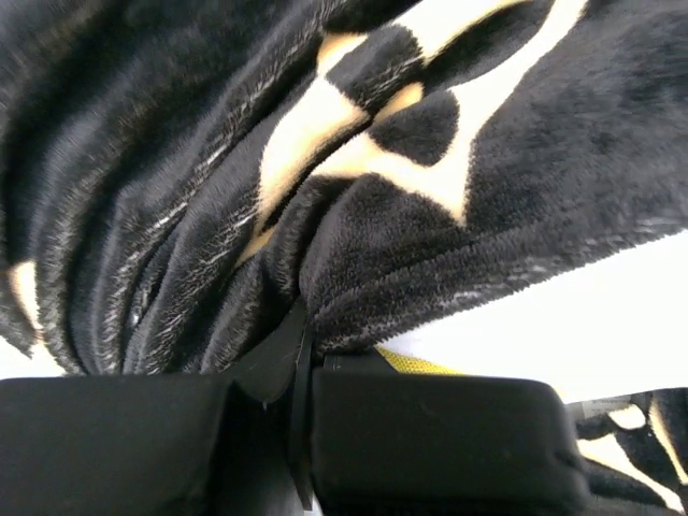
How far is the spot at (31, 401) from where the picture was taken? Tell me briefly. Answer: 0.033 m, roughly.
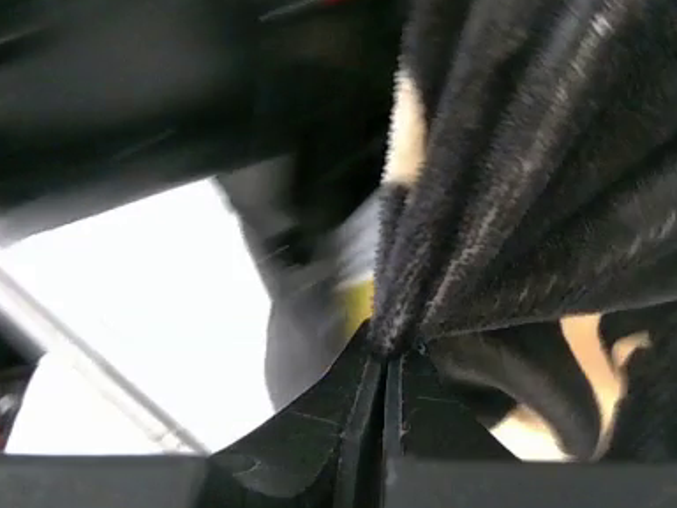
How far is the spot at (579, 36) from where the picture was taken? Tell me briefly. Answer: 0.120 m, roughly.
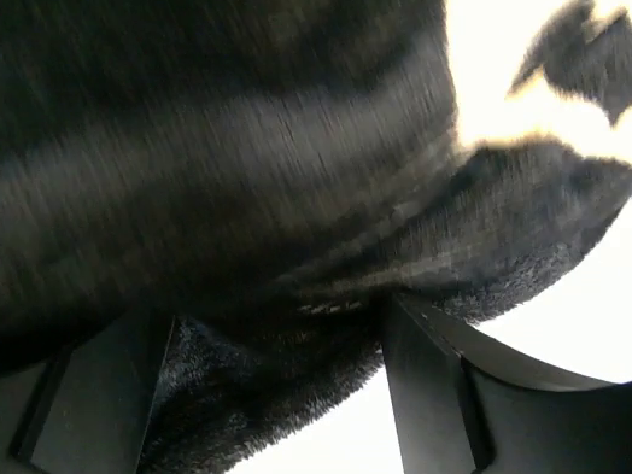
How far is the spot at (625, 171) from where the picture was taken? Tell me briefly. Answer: 0.162 m, roughly.
